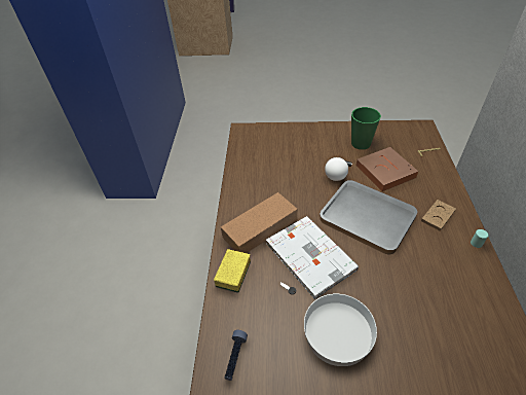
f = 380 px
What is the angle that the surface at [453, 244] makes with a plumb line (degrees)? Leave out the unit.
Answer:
90
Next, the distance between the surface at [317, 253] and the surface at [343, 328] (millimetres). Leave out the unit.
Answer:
187
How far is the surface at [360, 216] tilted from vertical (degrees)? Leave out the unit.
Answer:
90
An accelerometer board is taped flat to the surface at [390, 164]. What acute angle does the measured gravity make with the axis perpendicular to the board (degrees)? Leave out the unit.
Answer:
3
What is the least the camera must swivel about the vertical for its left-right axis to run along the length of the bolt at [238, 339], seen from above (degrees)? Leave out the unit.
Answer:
77
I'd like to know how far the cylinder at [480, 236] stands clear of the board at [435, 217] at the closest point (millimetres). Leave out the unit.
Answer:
70
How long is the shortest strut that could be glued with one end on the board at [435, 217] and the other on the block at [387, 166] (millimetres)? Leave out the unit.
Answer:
99
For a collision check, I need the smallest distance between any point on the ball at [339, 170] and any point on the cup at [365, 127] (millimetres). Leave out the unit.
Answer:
116
